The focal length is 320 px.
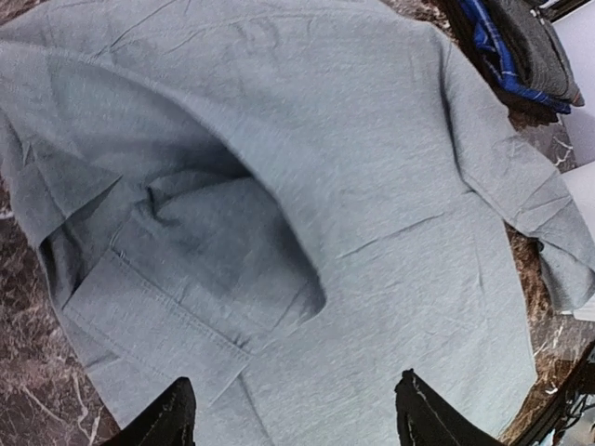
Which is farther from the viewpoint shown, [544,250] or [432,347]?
[544,250]

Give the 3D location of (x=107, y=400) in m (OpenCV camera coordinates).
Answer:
(-0.120, 0.116, 0.165)

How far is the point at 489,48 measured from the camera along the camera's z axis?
1.027 feet

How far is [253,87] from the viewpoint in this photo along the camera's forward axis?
0.756ft

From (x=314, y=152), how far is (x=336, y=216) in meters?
0.051

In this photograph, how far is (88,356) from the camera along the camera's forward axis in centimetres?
16.6

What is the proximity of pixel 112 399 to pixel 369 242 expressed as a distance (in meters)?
0.220

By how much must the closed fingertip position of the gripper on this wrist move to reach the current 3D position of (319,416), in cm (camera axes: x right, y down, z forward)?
(2.0, 9.1, 11.7)

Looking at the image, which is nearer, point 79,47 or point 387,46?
point 79,47

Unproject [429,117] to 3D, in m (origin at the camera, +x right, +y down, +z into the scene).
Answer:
(0.145, -0.110, 0.296)

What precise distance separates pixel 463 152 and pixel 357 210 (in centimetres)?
14.7

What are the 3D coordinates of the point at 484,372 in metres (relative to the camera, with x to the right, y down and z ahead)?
(0.214, 0.162, 0.278)

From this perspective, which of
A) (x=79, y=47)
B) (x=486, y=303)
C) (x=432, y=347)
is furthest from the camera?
(x=486, y=303)

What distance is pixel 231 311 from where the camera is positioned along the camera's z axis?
0.659ft

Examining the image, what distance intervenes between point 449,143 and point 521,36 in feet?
0.647

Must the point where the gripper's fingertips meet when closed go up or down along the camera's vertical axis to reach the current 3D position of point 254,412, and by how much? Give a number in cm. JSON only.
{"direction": "down", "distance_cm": 7.7}

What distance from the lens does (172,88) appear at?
0.210m

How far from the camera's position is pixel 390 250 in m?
0.251

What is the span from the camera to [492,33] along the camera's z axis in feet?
1.001

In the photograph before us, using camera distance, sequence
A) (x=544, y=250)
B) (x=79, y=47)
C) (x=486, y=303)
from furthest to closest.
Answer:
1. (x=544, y=250)
2. (x=486, y=303)
3. (x=79, y=47)

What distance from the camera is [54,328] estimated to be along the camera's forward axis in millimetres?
161

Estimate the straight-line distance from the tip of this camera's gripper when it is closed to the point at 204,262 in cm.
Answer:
12.3

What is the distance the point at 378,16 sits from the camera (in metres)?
0.254

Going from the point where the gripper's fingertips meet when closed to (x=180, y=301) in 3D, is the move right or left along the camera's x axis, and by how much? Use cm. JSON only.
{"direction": "left", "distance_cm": 7.2}

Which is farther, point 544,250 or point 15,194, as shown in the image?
point 544,250

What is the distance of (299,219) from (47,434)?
0.245 meters

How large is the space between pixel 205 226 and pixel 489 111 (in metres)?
0.356
